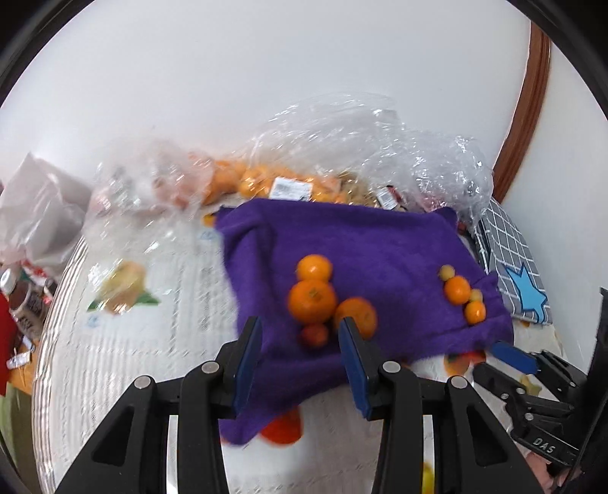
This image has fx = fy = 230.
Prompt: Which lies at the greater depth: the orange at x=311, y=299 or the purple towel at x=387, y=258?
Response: the purple towel

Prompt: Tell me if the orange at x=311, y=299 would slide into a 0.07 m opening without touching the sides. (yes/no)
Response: yes

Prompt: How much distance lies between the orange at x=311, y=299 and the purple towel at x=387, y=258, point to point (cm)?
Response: 15.6 cm

